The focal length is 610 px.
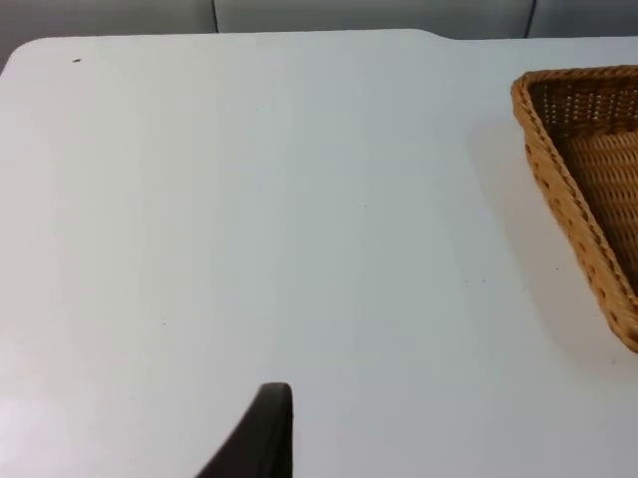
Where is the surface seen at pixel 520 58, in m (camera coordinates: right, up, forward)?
(0.229, 0.222, 0.714)

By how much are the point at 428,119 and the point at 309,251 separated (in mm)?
220

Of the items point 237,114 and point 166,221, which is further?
point 237,114

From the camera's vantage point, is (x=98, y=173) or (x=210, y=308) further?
(x=98, y=173)

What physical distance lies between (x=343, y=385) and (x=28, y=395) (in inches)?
8.42

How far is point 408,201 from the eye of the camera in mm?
555

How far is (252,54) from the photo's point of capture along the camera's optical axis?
2.353 feet

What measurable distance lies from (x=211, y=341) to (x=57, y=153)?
0.898 feet

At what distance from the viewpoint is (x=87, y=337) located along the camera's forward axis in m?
0.451

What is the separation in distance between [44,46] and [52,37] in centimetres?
7.2

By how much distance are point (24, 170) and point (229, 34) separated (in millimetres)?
305

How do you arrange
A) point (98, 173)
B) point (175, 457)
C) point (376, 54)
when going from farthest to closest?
point (376, 54) > point (98, 173) > point (175, 457)

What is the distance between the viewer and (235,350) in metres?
0.446

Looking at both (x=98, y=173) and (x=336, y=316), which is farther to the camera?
(x=98, y=173)

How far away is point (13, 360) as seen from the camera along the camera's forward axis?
17.14 inches

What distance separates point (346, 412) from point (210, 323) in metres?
0.123

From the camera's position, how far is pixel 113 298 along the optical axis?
0.475m

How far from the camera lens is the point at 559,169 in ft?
1.632

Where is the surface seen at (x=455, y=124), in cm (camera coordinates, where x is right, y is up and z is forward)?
(13.6, 12.9, 63.0)

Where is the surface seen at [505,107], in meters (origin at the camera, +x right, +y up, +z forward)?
(0.194, 0.151, 0.651)

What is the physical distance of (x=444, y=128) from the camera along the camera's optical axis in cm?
62.7

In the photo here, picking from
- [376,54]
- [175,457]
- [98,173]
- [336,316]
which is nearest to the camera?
[175,457]

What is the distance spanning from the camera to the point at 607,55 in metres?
0.722
